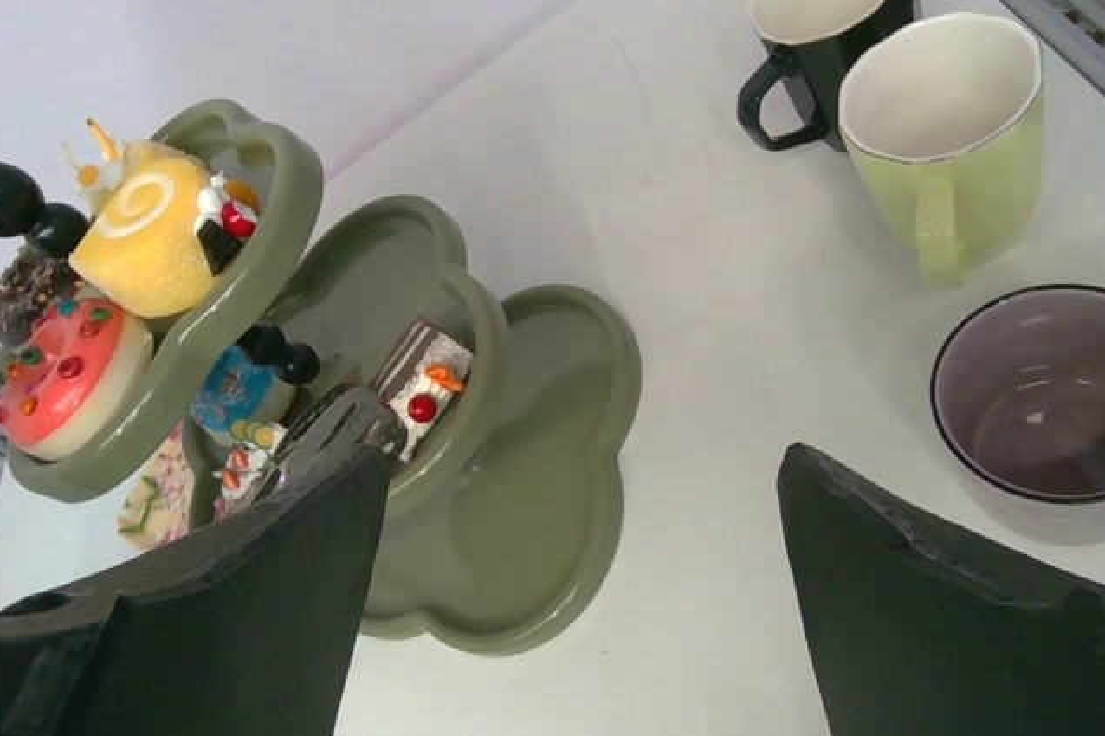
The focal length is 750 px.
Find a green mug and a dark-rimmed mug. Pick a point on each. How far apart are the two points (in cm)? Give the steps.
Green mug: at (943, 87), depth ≈ 35.6 cm
Dark-rimmed mug: at (1071, 381), depth ≈ 32.9 cm
Gap in the image plane ≈ 14.8 cm
Depth gap = 35.6 - 32.9 = 2.7 cm
Total distance = √(gap in the image plane² + depth gap²) = √(14.8² + 2.7²) = 15.0 cm
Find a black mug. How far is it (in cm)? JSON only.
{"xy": [830, 2], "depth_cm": 38.7}
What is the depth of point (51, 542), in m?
0.764
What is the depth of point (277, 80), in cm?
69.5
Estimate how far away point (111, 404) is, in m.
0.278
